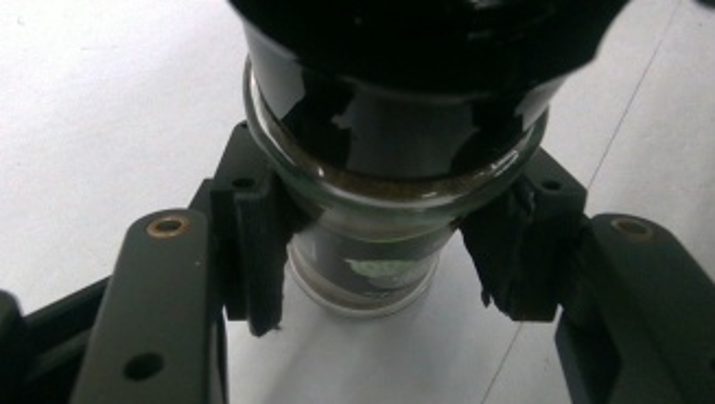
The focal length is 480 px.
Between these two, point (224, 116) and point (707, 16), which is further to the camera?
point (707, 16)

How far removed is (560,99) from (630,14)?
0.053m

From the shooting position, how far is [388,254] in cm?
7.1

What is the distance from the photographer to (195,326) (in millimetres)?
38

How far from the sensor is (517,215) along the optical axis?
0.064m

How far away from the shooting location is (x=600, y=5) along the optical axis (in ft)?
0.132

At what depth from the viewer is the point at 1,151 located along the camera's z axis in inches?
5.66

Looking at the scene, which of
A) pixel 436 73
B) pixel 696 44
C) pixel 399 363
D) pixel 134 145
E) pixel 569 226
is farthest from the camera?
pixel 696 44

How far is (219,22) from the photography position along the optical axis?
0.170 m

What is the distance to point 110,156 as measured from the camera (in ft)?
0.478

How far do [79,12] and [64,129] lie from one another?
0.166ft

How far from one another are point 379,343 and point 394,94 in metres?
0.103

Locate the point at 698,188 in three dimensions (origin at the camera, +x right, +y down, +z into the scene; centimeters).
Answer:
(10.8, -0.4, 15.2)

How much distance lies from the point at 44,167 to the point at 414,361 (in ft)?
0.408

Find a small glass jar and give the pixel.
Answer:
(394, 171)

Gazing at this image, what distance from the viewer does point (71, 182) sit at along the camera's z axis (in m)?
0.141

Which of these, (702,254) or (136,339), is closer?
(136,339)

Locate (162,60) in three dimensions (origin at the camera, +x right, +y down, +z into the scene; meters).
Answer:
(-0.067, -0.049, 0.162)
